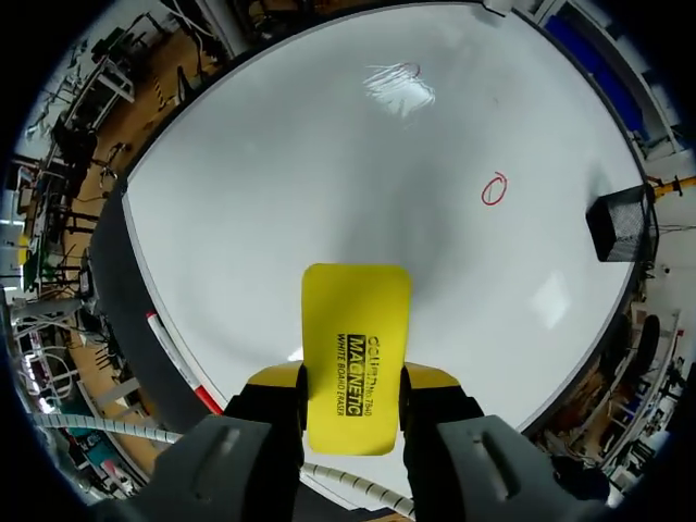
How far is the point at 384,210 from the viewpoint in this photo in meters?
0.18

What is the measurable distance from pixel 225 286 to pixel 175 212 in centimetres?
10.6

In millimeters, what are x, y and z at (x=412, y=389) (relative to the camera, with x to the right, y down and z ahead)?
(22, 47, 75)

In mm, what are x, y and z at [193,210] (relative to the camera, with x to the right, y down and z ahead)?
(-161, -56, 184)

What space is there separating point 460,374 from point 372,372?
0.14 metres

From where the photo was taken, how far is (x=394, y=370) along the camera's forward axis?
0.294ft

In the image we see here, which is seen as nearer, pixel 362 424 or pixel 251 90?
pixel 362 424

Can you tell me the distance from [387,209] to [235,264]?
0.452 ft

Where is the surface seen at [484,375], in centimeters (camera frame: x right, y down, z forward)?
(12.5, 10.4, 17.5)

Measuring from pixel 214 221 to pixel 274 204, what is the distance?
64 millimetres

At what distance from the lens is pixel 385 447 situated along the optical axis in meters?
0.09

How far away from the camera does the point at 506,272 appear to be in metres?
0.17

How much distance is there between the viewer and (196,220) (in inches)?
7.24

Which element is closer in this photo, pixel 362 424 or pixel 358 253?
pixel 362 424

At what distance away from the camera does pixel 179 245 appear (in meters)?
0.18

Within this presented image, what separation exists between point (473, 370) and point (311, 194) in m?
0.21

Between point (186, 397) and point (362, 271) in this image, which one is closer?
point (362, 271)

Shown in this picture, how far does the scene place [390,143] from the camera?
0.18 metres

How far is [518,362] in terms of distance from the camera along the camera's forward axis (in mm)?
173

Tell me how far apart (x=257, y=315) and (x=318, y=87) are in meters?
0.23

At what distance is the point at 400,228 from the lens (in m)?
0.18
